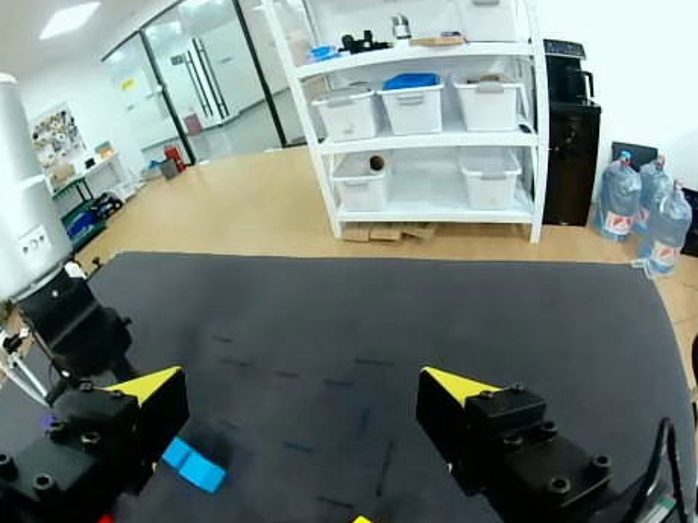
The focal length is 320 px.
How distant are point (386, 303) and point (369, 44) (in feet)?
4.768

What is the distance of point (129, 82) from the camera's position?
3310mm

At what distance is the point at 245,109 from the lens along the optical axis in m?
3.362

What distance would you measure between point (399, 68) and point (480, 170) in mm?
725

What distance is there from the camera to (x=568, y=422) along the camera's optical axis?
0.760 feet

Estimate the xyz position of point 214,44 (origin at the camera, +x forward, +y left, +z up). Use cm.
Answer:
(284.6, 147.4, 253.2)

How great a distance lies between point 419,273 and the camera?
1.466ft

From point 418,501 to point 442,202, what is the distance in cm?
153.5

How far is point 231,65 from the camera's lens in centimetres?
301.1

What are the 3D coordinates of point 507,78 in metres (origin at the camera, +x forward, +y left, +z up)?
(1.193, -0.769, 0.849)

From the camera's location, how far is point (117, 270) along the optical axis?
0.656m

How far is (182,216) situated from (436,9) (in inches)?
105.14

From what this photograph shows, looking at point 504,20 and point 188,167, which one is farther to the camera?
point 188,167

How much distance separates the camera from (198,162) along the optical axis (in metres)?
3.998

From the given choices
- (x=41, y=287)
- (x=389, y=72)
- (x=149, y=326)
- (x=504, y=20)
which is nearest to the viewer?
(x=41, y=287)

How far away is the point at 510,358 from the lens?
0.310m

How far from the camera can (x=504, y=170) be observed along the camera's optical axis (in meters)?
1.375

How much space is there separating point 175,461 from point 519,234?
1713mm

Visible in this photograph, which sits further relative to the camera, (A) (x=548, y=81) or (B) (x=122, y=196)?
(B) (x=122, y=196)

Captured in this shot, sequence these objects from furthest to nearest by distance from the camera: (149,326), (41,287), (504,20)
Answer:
(504,20) > (149,326) > (41,287)

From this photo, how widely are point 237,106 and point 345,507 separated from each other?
13.086 ft

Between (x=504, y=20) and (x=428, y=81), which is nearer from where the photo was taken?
(x=504, y=20)

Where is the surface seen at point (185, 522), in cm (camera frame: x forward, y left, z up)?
(21.3, 15.6, -26.9)
